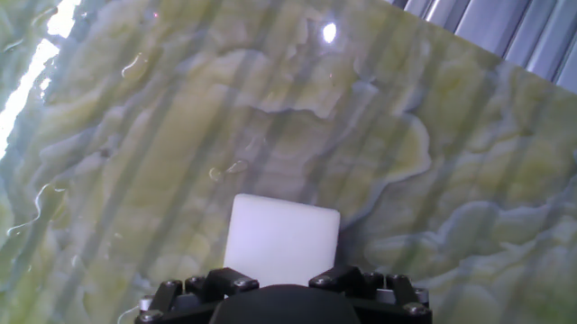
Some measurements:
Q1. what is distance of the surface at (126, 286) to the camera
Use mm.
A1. 287 mm

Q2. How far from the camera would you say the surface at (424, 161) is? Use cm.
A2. 28.6 cm

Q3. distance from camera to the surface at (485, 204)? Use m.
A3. 0.284 m

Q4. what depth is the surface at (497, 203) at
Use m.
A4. 0.284 m

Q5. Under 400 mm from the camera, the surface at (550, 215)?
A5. Yes

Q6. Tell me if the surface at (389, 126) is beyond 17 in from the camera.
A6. No

